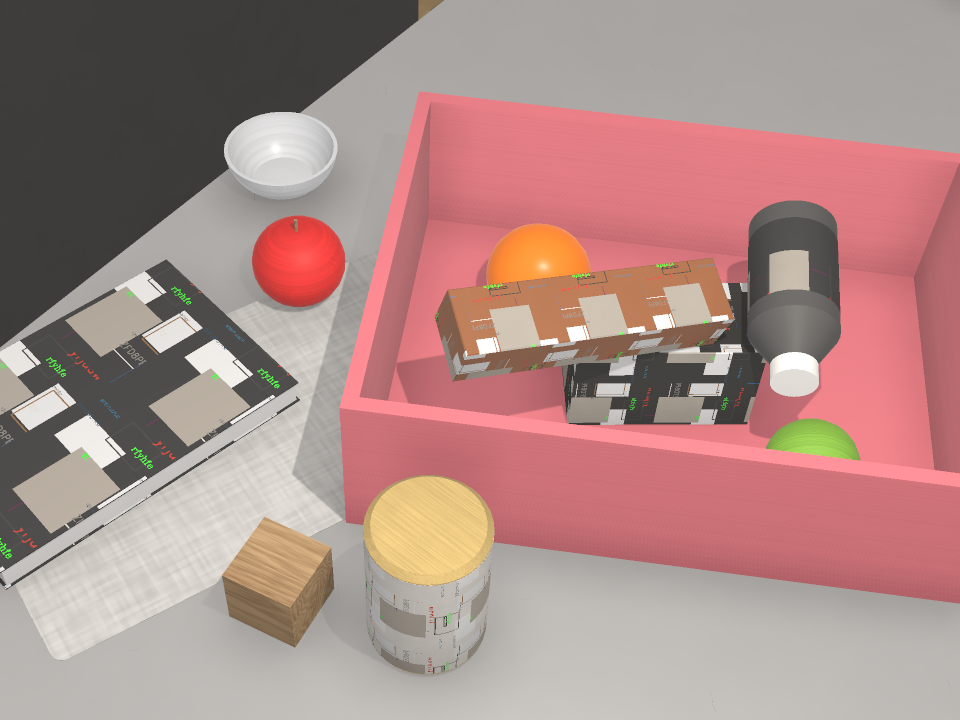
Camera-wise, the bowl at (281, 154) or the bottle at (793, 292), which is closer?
the bottle
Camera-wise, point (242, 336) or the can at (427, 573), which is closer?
the can at (427, 573)
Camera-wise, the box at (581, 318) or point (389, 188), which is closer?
the box at (581, 318)
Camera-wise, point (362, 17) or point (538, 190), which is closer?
point (538, 190)
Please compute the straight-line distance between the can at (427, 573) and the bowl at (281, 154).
19.3 in
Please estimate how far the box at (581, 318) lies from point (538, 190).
8.9 in
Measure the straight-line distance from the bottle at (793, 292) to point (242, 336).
15.1 in
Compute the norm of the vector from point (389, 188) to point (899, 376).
16.6 in
